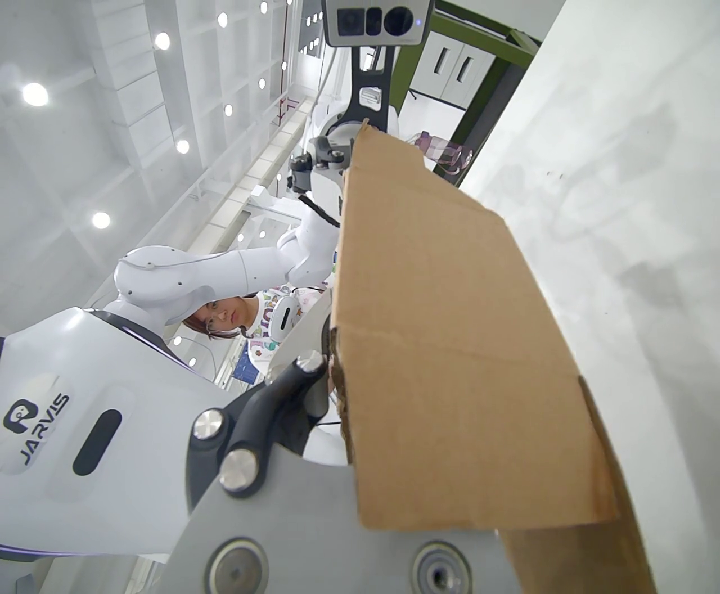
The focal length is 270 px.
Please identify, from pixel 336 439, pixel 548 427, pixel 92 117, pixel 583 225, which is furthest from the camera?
pixel 92 117

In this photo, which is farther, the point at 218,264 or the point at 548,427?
the point at 218,264

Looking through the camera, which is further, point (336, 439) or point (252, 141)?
point (252, 141)

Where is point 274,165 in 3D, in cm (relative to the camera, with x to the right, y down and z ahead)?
(-173.3, -234.3, 561.0)

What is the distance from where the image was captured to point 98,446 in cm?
26.2

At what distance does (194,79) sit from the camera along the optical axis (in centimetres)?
386.1

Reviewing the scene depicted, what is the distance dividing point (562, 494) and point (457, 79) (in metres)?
1.543

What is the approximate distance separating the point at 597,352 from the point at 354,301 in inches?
8.05

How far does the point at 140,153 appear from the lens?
380.7 centimetres

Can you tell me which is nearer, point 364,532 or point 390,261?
point 364,532

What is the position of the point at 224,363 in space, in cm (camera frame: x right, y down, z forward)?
(-235.6, 154.4, 465.9)

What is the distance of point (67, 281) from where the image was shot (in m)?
3.370

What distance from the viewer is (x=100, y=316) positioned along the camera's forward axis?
0.352 metres

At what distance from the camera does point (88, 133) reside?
10.515 feet

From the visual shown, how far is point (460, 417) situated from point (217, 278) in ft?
1.559

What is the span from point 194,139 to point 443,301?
5.527m

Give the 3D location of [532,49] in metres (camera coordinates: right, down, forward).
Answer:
(0.383, -0.492, 0.544)

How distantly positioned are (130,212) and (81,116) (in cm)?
136.9

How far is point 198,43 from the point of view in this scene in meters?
3.683

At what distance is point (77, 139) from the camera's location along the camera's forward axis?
3.114m

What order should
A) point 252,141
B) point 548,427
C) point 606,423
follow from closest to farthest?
point 548,427 < point 606,423 < point 252,141

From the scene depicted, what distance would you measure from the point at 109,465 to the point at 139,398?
75mm

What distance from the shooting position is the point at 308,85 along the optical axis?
5608mm
